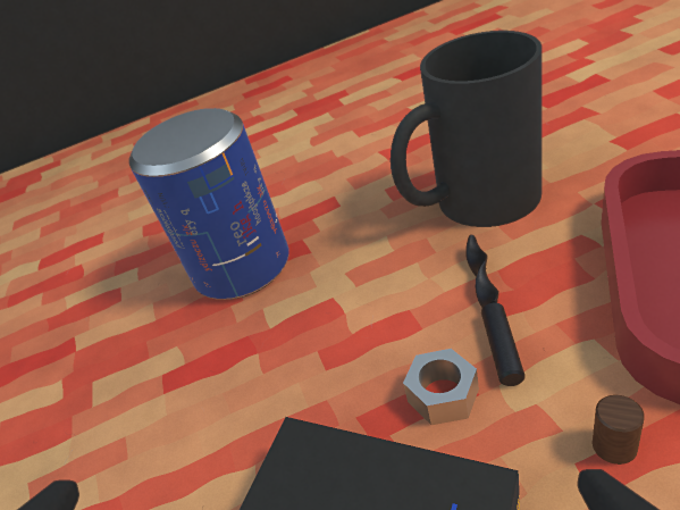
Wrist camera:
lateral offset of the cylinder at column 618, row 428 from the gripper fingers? Roughly 0.121 meters right for the cylinder at column 618, row 428.
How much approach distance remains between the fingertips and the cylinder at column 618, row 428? I'd say 0.111 meters.
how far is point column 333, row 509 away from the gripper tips My estimate: 0.142 meters.
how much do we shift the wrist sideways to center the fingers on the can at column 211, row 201 0.064 meters left or so.
